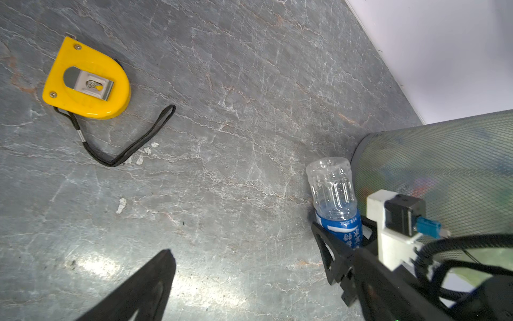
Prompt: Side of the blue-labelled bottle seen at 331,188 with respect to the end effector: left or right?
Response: right

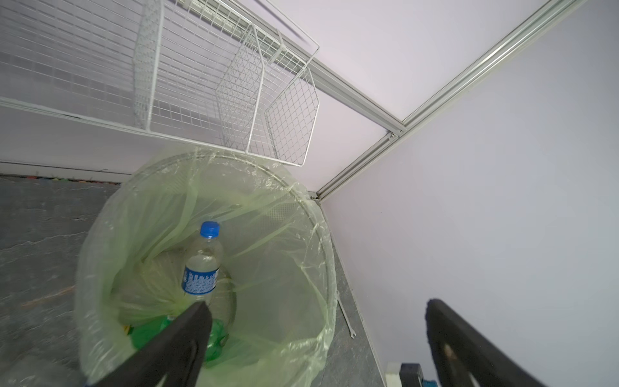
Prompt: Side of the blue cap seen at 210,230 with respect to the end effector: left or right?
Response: left

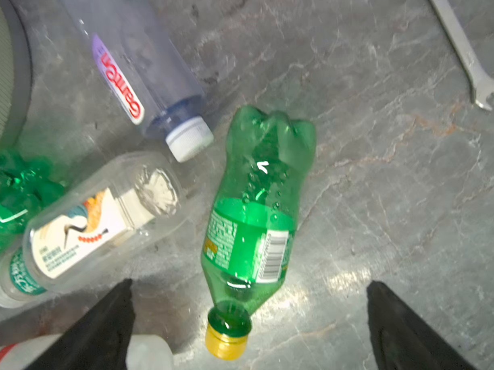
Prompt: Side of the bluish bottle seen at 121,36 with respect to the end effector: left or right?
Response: left

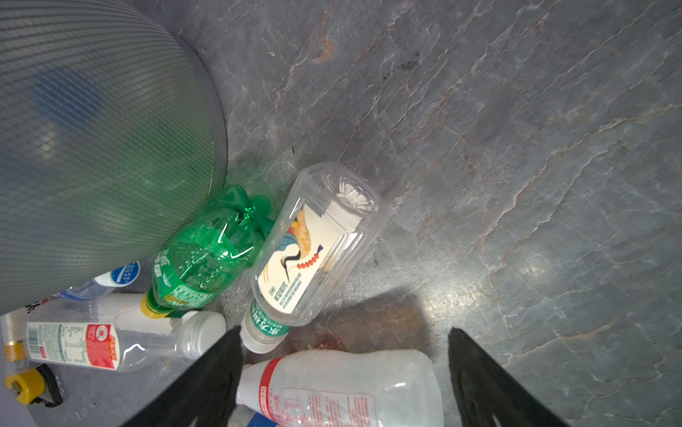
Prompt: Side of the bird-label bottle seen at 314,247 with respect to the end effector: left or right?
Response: left

